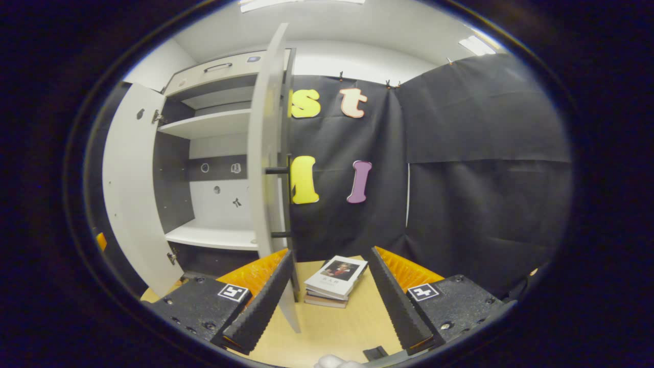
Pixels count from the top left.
What depth would a depth sensor at the camera report for the surface at (263, 258)? I need it in millimetres. No need to be exact. Answer in JSON.
Answer:
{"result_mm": 121}
How distant is the surface at (446, 150) from the surface at (263, 258)? I need it in millimetres. No need to be exact. Answer in JSON.
Answer:
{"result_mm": 935}
What's the range from the camera to the surface at (370, 307)? I need it in millimetres. No need to be exact. Answer in JSON.
Answer:
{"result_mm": 480}
How far does the surface at (337, 229) lie from the point of view of this shot? I need it in millimetres. No need to be exact. Answer in JSON.
Answer:
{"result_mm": 1033}
